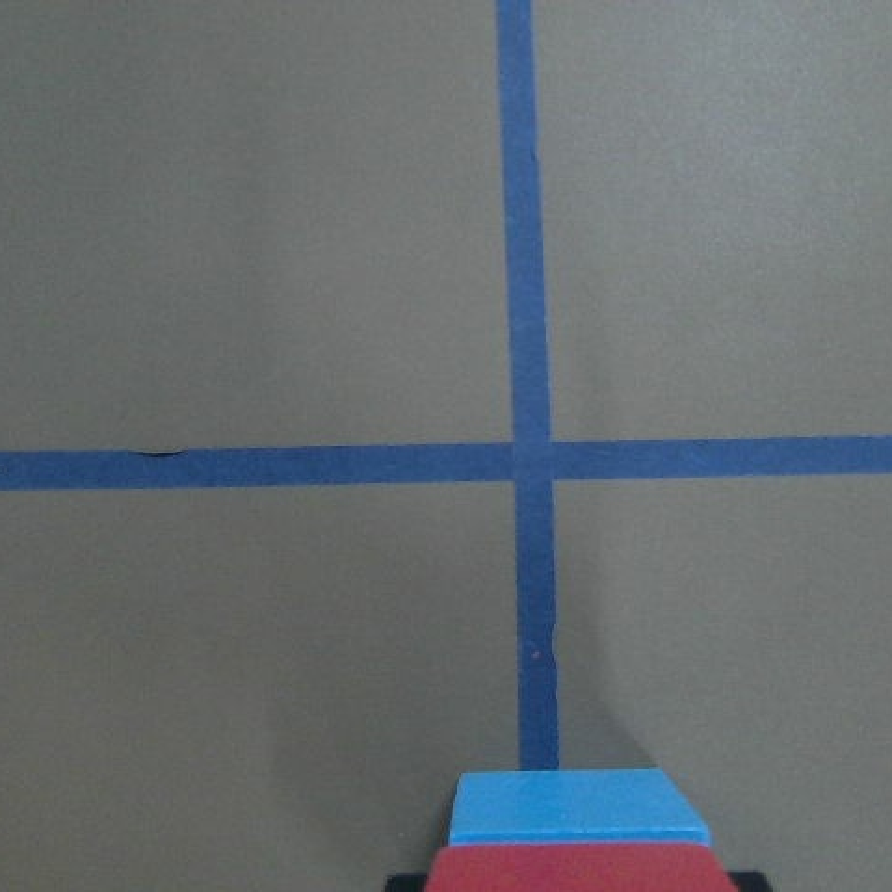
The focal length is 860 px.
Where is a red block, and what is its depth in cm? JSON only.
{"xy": [511, 865], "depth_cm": 15.5}
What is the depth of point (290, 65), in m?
0.237
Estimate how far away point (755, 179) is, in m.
0.234
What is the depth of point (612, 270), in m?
0.231
